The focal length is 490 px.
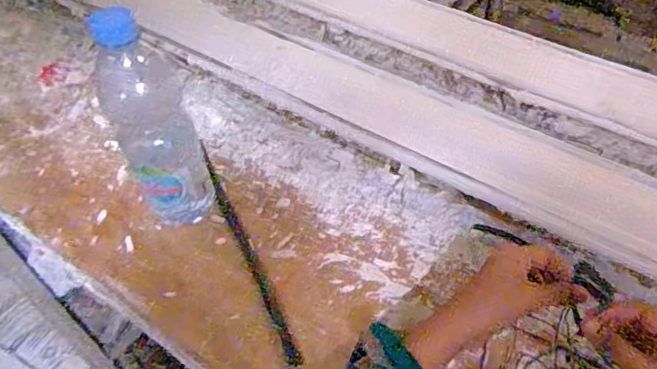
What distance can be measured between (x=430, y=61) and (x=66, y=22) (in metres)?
0.564

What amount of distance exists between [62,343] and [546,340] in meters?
1.291

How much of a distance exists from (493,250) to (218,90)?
0.431 meters

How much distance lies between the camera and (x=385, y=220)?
558 mm

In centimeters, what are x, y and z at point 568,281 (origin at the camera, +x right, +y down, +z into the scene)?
(24.4, 10.0, 47.4)

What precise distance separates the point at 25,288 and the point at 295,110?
3.870 ft

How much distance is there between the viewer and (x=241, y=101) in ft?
2.283

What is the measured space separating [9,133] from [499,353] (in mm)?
658

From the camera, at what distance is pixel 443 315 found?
0.477m

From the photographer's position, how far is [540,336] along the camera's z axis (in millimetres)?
450

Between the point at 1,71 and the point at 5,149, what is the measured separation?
18.3 centimetres

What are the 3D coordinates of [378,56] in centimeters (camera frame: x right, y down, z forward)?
(8.0, -20.0, 75.1)

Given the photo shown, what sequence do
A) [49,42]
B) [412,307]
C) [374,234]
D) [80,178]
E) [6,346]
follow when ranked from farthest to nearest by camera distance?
1. [6,346]
2. [49,42]
3. [80,178]
4. [374,234]
5. [412,307]

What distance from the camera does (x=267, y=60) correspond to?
27.24 inches

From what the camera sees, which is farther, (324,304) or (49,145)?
(49,145)

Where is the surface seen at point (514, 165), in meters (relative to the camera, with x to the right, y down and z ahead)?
(0.229, -0.023, 0.575)

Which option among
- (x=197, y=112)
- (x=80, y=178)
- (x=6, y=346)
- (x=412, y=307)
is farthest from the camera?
(x=6, y=346)

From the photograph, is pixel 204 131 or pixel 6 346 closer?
pixel 204 131

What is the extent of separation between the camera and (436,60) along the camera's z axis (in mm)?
704

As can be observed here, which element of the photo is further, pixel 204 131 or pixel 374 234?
pixel 204 131

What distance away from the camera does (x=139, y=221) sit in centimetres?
58.0

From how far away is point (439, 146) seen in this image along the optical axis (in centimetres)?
59.7

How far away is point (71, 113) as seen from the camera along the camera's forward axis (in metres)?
0.722
